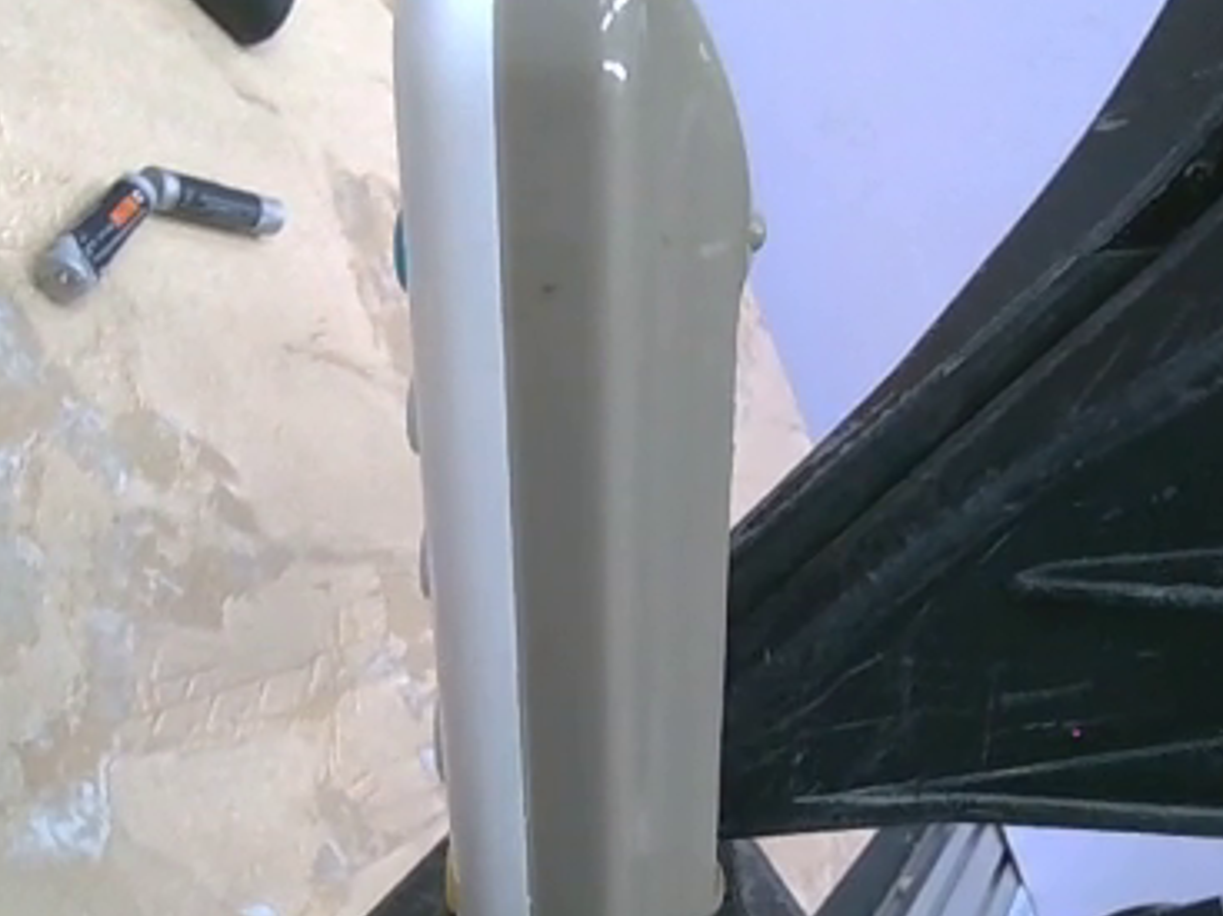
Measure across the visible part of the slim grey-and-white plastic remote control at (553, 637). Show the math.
True size ≈ 2.1 cm
Opposite edges: (438, 644), (724, 627)
Size in pixels = √((724 − 438)² + (644 − 627)²) = 287 px
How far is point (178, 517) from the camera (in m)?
0.282
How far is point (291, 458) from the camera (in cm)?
32.2
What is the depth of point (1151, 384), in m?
0.102
